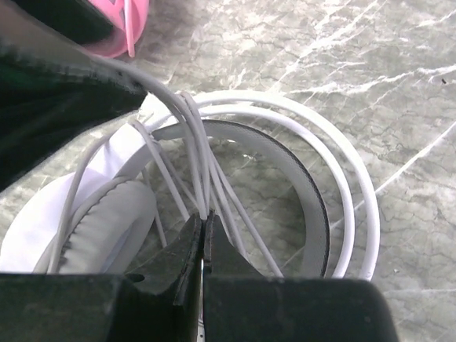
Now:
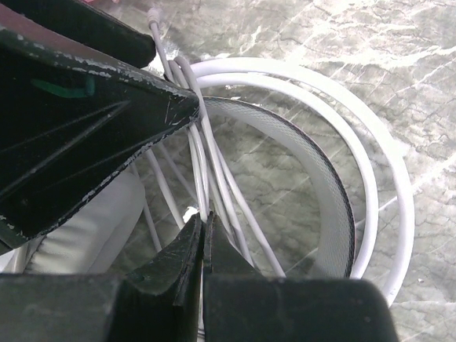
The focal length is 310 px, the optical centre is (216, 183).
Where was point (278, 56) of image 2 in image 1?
[260, 90]
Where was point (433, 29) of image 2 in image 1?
[379, 63]
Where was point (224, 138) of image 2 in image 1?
[219, 157]
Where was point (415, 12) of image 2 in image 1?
[364, 52]
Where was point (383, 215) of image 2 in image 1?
[357, 214]
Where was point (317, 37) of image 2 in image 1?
[289, 74]
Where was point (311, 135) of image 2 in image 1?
[291, 150]
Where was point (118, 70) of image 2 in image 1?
moved
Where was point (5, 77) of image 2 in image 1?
moved
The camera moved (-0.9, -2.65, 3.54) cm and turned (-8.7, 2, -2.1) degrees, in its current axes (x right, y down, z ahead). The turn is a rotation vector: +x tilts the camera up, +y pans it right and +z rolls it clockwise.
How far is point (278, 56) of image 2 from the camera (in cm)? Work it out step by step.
Same point in image 1: (260, 90)
Lens distortion: small
Without the rotation = (260, 90) rotated by (8.7, -2, 2.1) degrees = (256, 38)
Parallax in x = 256 - 278 = -22 px
Pixels from centre = 256 - 216 = 40 px
Depth = (focal length * move right - pixels from centre * move ahead) / parallax = (310 * (-0.9) - 40 * 3.54) / (-22) = (-279 - 141.6) / (-22) = -420.6 / (-22) = 19.1 cm
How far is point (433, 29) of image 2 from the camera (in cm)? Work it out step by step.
Same point in image 1: (379, 63)
Lens distortion: small
Without the rotation = (379, 63) rotated by (8.7, -2, 2.1) degrees = (382, 14)
Parallax in x = 382 - 433 = -51 px
Pixels from centre = 382 - 216 = 166 px
Depth = (focal length * move right - pixels from centre * move ahead) / parallax = (310 * (-0.9) - 166 * 3.54) / (-51) = (-279 - 587.64) / (-51) = -866.64 / (-51) = 17.0 cm
